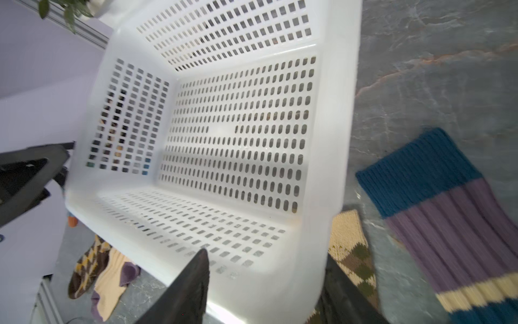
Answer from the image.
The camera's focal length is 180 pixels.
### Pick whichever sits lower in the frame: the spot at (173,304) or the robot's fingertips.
The spot at (173,304).

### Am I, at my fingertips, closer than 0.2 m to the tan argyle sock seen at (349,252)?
Yep

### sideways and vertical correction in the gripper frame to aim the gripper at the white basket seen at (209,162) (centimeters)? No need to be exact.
Left: 7 cm / down: 3 cm.

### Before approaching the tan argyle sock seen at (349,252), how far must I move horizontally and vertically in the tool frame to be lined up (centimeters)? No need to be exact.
Right: 8 cm / down: 6 cm.

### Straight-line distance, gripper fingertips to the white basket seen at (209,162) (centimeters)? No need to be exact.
About 18 cm.

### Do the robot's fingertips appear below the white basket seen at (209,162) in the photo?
Yep.

